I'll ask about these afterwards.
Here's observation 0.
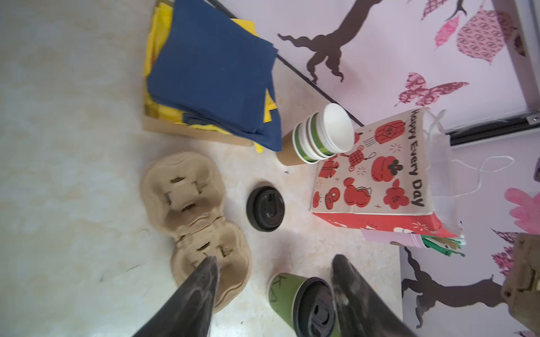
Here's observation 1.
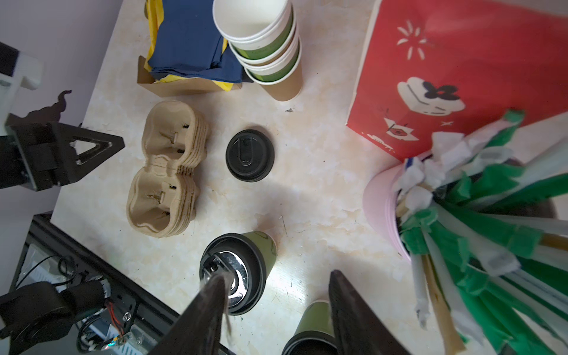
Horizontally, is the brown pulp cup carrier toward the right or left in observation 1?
Left
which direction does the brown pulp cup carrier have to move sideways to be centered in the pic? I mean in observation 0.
Right
